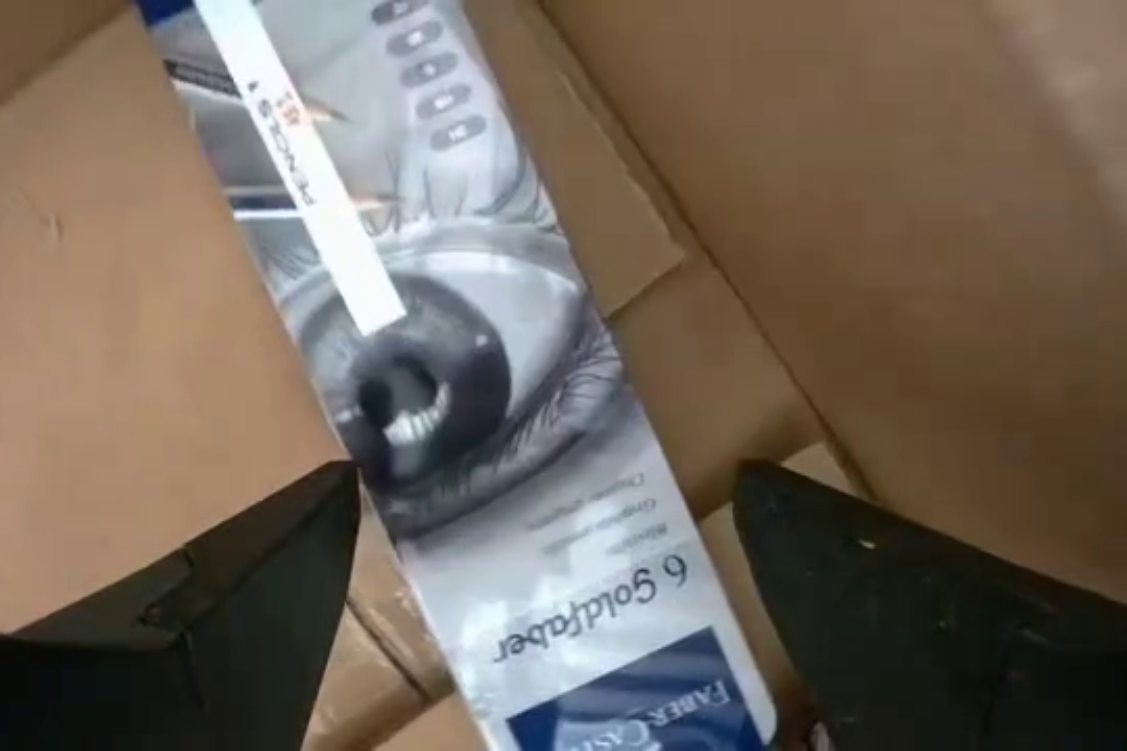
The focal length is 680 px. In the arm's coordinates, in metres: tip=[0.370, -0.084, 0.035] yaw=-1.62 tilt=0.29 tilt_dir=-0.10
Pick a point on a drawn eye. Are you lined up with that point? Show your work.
Drawn eye: pixel (497, 447)
Where the gripper would land: (553, 479)
Offset right in the image ≈ -0.010 m
Offset up in the image ≈ 0.006 m
Image right, in the arm's axes = (cos(yaw), sin(yaw)) = (cos(-1.62), sin(-1.62)) = (-0.049, -0.999)
Image up, in the arm's axes = (-sin(yaw), cos(yaw)) = (0.999, -0.049)
Move = offset right × image right + offset up × image up = -0.010 × (-0.049, -0.999) + 0.006 × (0.999, -0.049) = (0.006, 0.010) m
New position = tip + move = (0.370, -0.084) + (0.006, 0.010) = (0.376, -0.074) m
Distance to move = √(0.006² + 0.010²) = 0.012 m
Lined up (within 0.02 m)? 0.012 < 0.02, so yes
